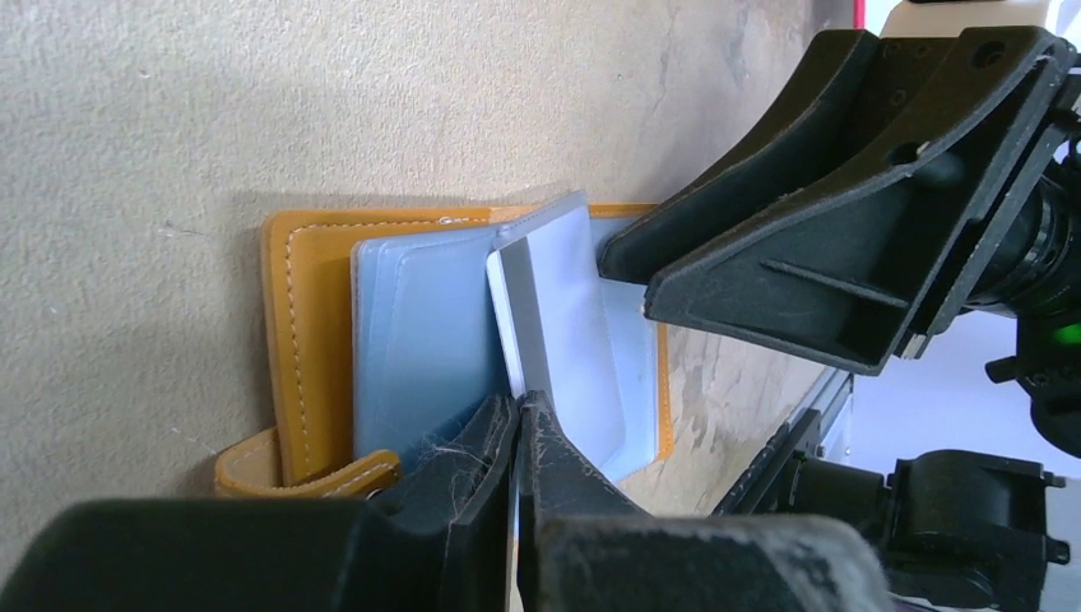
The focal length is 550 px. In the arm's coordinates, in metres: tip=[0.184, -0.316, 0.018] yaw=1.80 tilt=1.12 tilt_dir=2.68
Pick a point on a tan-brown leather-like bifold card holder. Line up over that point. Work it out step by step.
Tan-brown leather-like bifold card holder: at (291, 462)
Spot straight below the gripper: (490, 398)
Offset right in the picture: about -0.061 m
Offset up in the picture: about -0.001 m
Picture right, in the arm's axes = (cos(yaw), sin(yaw)) = (cos(1.80), sin(1.80)) = (-0.227, 0.974)
Picture up, in the arm's axes = (-sin(yaw), cos(yaw)) = (-0.974, -0.227)
Move = offset right * picture right + offset up * picture up = -0.061 * (-0.227, 0.974) + (-0.001) * (-0.974, -0.227) = (0.015, -0.059) m
Target = tip + move = (0.184, -0.316) + (0.015, -0.059) = (0.199, -0.375) m
Distance to move = sqrt(0.015^2 + (-0.059)^2) = 0.061 m
Lined up already (within 0.02 m)? 0.061 >= 0.02, so no
